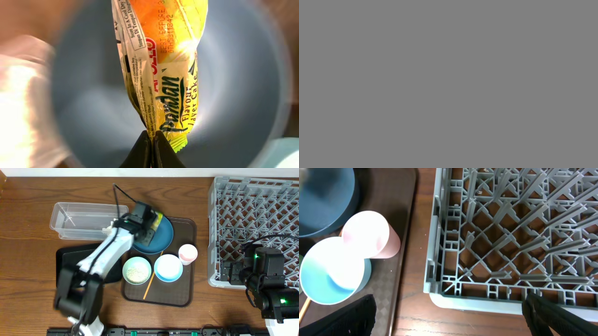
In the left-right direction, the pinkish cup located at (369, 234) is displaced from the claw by 14.0 cm left.
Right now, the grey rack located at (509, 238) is 22.3 cm from the gripper tips.
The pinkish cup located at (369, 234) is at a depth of 27.1 cm.
